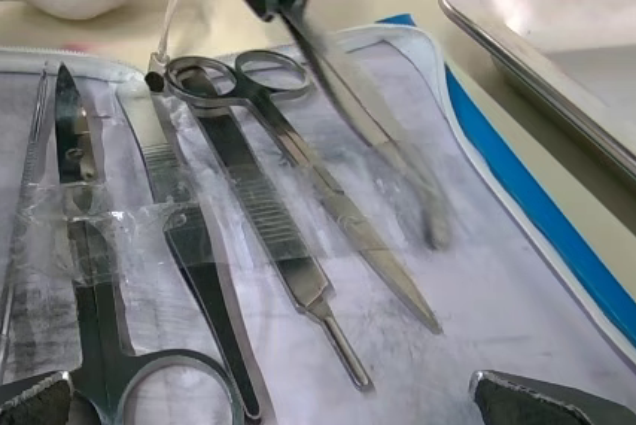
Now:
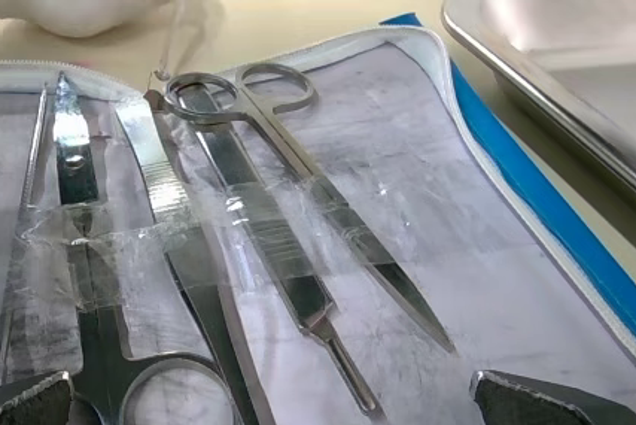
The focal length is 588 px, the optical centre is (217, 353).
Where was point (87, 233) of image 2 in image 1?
[87, 211]
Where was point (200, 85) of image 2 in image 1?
[199, 69]
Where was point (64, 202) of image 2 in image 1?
[64, 180]
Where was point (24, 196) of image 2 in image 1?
[25, 174]
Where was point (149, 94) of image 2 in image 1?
[149, 76]
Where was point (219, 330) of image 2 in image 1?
[217, 307]
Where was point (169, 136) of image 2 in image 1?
[167, 118]
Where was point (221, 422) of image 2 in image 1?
[218, 393]
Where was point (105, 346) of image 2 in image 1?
[105, 320]
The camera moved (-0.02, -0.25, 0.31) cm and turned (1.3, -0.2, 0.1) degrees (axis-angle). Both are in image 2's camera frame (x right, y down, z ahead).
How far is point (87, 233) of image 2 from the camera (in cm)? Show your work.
Match in image 1: (87, 211)
Lens distortion: small
Without the rotation = (87, 211) rotated by (-1.3, 0.2, -0.1) degrees = (90, 225)
Shift in y = 225 − 233 = -8 px, too small to triangulate
Depth ≈ 13.3 cm
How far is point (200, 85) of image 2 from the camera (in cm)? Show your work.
Match in image 1: (199, 69)
Lens distortion: small
Without the rotation = (199, 69) rotated by (-1.3, 0.2, -0.1) degrees = (201, 85)
Shift in x = 201 − 200 = 1 px, too small to triangulate
Depth ≈ 17.4 cm
